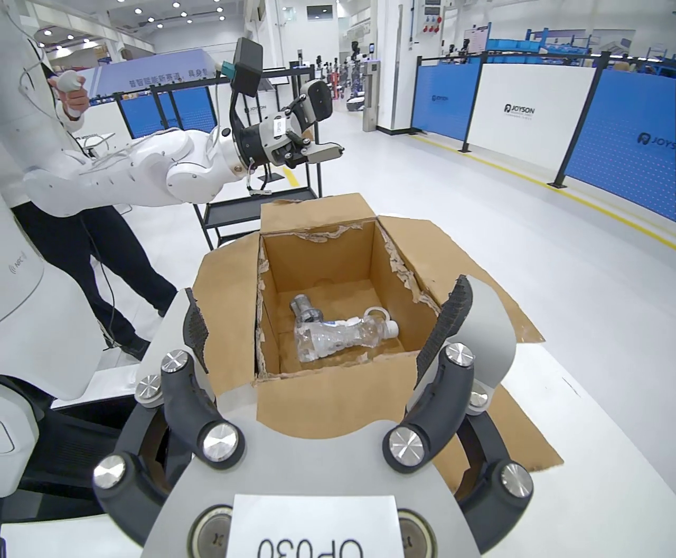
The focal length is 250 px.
<question>What's the camera's distance to the surface at (483, 123)? Use metres.</question>
<answer>approx. 3.08 m</answer>
<question>Kindly provide the distance between the surface at (291, 150) and the surface at (505, 65). Use metres.</question>
<answer>approx. 3.74 m</answer>
<question>Measure the surface at (479, 98) to the surface at (574, 156), straight line. Use metres.</question>
<answer>approx. 1.41 m</answer>
<question>How far is the surface at (487, 84) from me, looking through this camera? Use metres.</question>
<answer>approx. 2.88 m</answer>
<question>Is the surface at (479, 98) nearer the camera than the surface at (291, 150), or is it the reverse?</question>
<answer>the surface at (291, 150)</answer>
<question>How far would I have to move to get from the surface at (395, 125) to the surface at (487, 84) in a straight line? Use metres.</question>
<answer>approx. 1.50 m</answer>
